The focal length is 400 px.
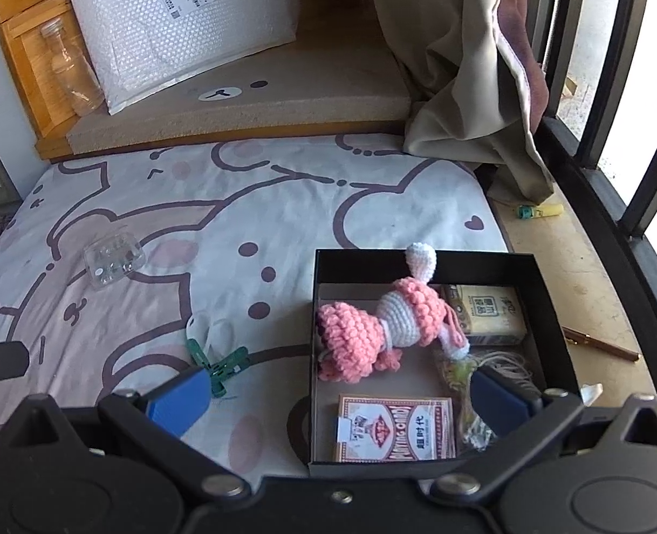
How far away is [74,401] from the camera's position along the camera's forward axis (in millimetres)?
309

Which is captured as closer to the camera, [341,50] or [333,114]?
[333,114]

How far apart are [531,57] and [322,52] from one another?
38.2cm

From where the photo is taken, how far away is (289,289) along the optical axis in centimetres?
38.8

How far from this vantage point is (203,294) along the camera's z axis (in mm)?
388

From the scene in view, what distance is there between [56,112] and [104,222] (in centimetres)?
30.7

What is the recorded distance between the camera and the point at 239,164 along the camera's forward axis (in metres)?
0.536

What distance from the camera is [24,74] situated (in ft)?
1.527

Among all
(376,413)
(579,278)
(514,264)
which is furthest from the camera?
(579,278)

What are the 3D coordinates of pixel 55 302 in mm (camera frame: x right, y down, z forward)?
(-318, 40, 388)

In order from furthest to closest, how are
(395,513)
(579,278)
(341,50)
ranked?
(341,50), (579,278), (395,513)

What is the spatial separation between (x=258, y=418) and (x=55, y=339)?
0.246 metres

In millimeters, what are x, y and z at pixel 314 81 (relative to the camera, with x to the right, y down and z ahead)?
(-23, -279, 561)

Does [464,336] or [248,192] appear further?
[248,192]

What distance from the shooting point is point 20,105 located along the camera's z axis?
50.1cm

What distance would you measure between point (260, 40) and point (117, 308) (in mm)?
557

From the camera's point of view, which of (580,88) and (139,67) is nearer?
(580,88)

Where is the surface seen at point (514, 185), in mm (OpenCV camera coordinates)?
(277, -123, 544)

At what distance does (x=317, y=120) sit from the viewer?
0.547 meters

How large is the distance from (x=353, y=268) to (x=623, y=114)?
0.372 m

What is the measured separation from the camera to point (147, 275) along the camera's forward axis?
407mm

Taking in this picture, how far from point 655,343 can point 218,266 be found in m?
0.453

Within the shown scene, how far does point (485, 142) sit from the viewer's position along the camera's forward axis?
504 mm
